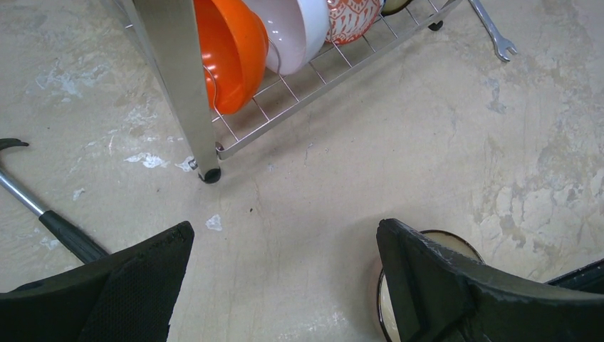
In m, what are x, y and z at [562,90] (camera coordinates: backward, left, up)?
(-0.477, -0.403, 0.132)

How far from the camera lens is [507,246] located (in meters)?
0.397

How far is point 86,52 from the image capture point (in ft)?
1.061

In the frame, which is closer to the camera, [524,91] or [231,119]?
[231,119]

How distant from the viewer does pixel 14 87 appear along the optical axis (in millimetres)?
301

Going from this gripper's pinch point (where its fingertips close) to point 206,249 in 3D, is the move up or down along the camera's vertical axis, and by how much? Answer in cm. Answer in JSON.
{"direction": "down", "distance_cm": 5.2}

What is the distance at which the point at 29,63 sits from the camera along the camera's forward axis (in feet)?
1.012

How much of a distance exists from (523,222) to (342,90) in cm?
30.2

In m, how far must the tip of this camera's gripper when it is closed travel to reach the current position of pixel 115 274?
0.078

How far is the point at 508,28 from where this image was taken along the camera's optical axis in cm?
47.8

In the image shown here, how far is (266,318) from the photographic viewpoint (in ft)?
1.024

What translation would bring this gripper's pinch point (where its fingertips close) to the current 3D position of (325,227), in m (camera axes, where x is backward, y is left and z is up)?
(-0.197, -0.029, -0.035)

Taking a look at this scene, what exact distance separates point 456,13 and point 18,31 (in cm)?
55.0

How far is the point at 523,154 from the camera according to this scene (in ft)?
1.422

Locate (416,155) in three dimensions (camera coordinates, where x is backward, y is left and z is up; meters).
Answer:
(-0.392, -0.141, 0.023)

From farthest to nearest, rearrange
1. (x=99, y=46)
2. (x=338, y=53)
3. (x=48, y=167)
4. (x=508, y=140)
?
(x=508, y=140) > (x=338, y=53) > (x=99, y=46) > (x=48, y=167)

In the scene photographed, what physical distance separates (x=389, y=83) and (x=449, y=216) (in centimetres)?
19.0

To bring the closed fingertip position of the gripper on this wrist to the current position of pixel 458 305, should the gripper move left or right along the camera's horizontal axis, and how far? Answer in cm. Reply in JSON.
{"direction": "right", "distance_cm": 4.8}

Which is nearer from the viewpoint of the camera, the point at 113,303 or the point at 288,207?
the point at 113,303

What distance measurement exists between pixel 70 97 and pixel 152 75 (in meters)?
0.083

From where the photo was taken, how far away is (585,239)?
1.404 feet

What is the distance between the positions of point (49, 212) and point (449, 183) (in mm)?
437

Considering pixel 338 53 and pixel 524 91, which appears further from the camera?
pixel 524 91

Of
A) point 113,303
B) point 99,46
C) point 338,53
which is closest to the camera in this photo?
point 113,303

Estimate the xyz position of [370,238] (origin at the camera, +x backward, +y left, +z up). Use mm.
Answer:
(-355, -74, -75)

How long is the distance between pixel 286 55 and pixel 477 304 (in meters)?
0.264

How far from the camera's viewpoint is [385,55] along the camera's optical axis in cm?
41.2
